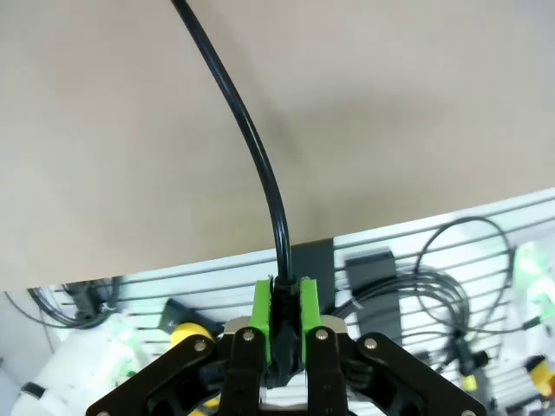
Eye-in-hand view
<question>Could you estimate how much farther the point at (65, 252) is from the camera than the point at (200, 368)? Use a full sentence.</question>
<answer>Along the depth axis, the point at (65, 252) lies beyond the point at (200, 368) by 14.8 cm.</answer>
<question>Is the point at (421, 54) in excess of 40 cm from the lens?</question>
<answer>nope</answer>
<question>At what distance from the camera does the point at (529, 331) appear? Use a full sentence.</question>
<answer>Looking through the camera, the point at (529, 331) is about 35.3 cm away.</answer>
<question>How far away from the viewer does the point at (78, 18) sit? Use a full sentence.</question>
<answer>In this image, the depth of the point at (78, 18) is roughly 16.5 cm.</answer>
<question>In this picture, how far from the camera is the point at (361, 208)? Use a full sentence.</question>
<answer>Seen from the camera, the point at (361, 208) lies at a depth of 19.2 cm.</answer>
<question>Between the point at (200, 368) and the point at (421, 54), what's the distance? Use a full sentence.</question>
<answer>The estimated distance from the point at (421, 54) to the point at (200, 368) is 19.0 cm.</answer>
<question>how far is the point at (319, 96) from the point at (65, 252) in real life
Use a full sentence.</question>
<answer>The segment joining the point at (65, 252) and the point at (319, 96) has a length of 25.2 cm.</answer>
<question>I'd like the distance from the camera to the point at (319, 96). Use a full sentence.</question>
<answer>The distance between the lens and the point at (319, 96) is 17.1 cm.</answer>
